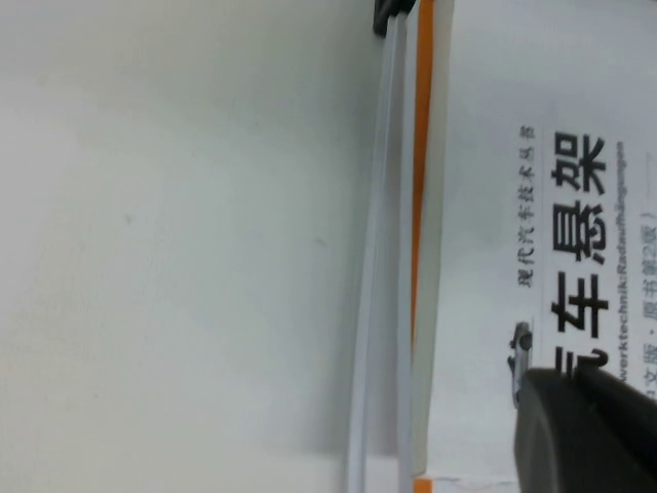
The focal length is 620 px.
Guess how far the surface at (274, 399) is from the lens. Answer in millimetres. 295 millimetres.
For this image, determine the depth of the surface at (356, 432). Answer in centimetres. Roughly 29.0 centimetres.
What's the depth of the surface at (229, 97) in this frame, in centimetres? Close to 31.6 centimetres.
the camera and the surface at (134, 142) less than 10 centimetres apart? No.
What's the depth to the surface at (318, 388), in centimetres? Somewhere near 30.1 centimetres.
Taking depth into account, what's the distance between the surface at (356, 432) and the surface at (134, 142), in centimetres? I'd say 17.3 centimetres.
